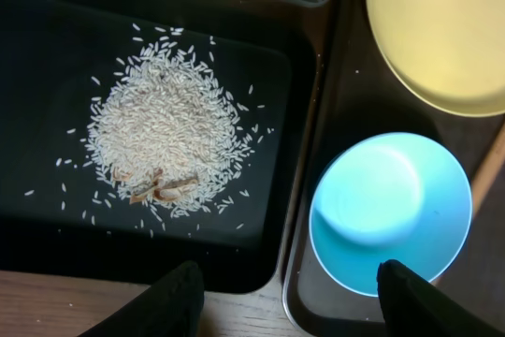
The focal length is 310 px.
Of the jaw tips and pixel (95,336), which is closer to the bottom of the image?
pixel (95,336)
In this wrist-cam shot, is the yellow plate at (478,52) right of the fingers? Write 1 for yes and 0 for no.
1
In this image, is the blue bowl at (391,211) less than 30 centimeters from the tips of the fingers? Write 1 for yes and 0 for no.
1
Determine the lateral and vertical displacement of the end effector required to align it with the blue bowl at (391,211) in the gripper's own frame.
8.9 centimeters right, 7.5 centimeters down
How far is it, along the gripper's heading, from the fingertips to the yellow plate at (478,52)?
19.2 centimeters
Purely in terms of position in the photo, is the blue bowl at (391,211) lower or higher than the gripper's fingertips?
higher
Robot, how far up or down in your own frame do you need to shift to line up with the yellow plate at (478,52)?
4.9 centimeters up
